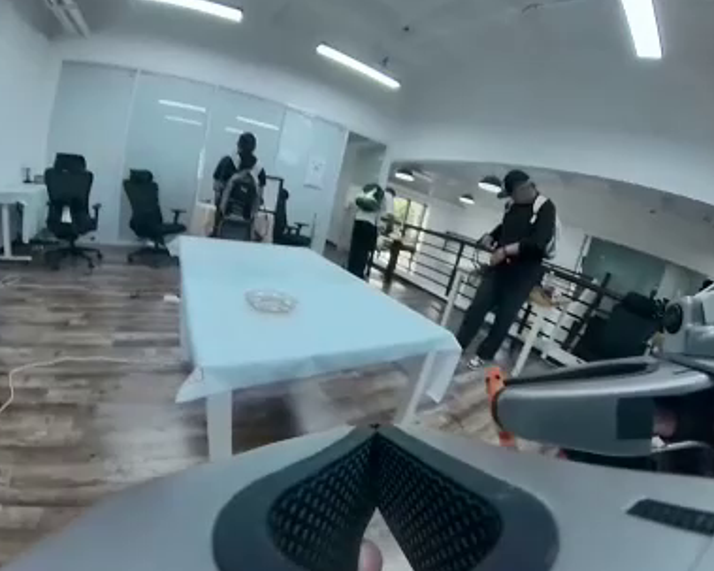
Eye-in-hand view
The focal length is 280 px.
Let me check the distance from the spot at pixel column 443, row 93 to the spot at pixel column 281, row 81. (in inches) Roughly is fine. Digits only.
103
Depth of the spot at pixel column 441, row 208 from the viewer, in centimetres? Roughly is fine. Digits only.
540
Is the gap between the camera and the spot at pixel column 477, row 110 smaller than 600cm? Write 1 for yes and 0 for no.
1
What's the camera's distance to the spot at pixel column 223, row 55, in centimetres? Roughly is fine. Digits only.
317
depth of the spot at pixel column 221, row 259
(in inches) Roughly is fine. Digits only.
47
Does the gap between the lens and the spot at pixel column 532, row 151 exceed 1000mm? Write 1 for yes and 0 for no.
1
